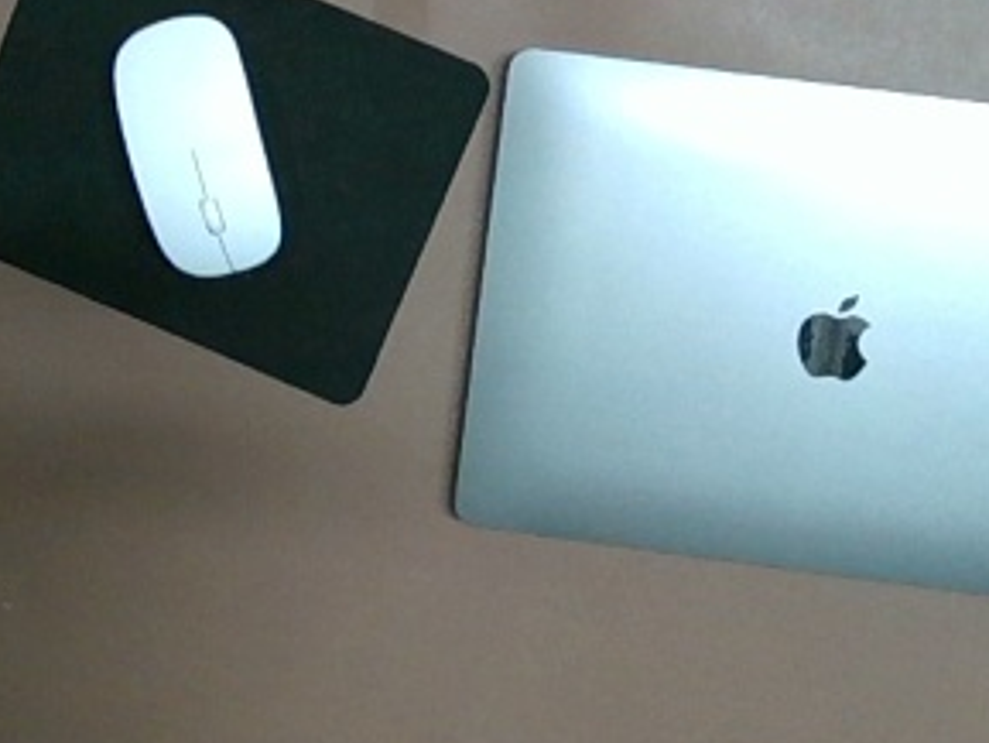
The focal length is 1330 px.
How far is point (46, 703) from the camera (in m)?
0.628
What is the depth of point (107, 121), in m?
0.587
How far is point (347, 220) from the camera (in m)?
0.585
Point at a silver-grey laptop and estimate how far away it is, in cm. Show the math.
Pixel: (826, 330)
Edges: (811, 571), (871, 89)
Span in pixels = sqrt((871 - 811)^2 + (571 - 89)^2) = 486 px
Physical span: about 21.1 cm
Distance = focal length * physical span / span in pixels = 1330 * 21.1 / 486 = 57.7 cm
